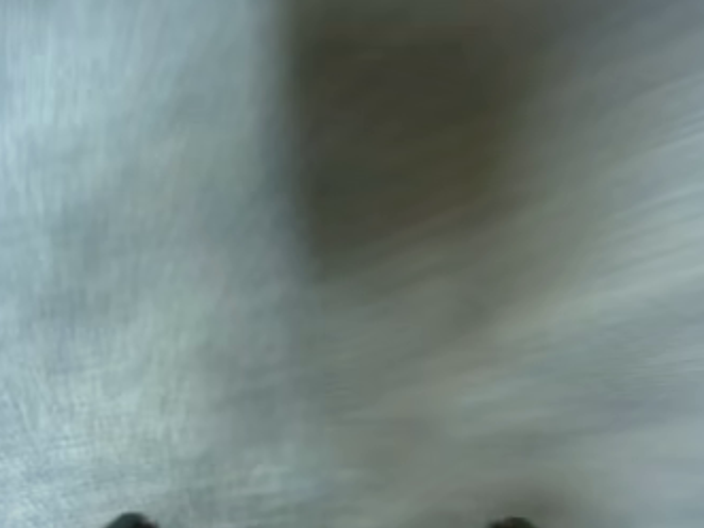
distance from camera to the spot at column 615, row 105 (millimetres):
164
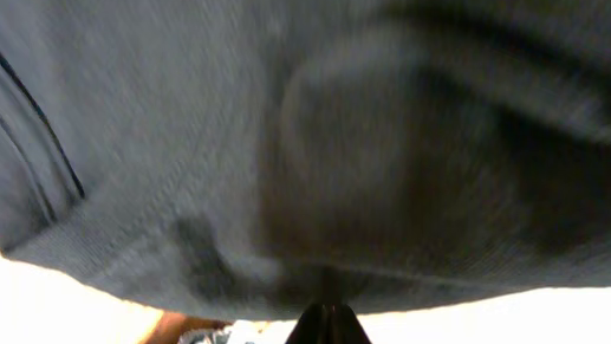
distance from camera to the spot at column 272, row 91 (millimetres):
109
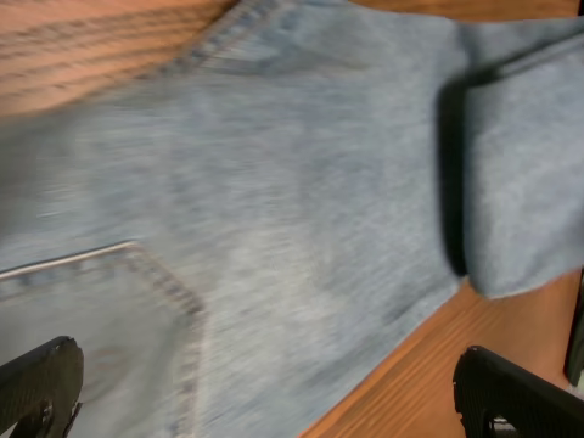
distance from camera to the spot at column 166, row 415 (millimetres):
199
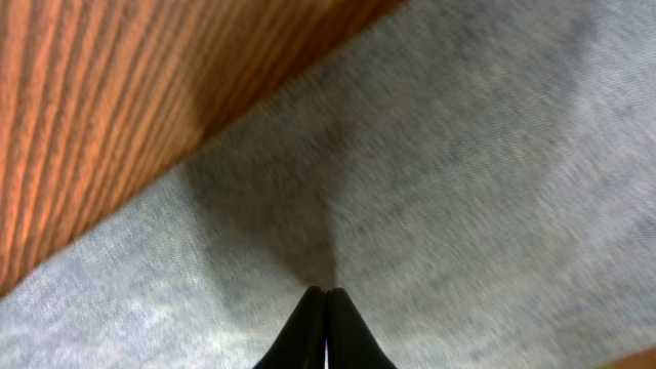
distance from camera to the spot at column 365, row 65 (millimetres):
78
